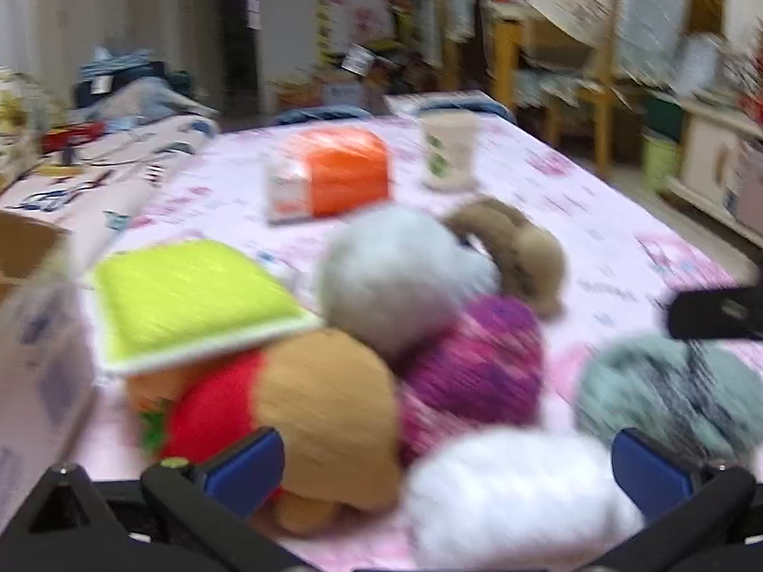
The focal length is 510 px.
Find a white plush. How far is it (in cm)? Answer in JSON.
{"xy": [398, 276], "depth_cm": 19.1}
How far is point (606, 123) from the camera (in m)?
1.680
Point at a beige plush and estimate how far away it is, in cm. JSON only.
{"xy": [323, 390], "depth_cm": 16.6}
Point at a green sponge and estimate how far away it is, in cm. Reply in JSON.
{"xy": [187, 301], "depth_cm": 16.9}
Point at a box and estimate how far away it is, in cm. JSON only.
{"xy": [17, 298], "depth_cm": 14.3}
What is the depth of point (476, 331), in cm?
20.3
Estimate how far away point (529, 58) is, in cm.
179.1
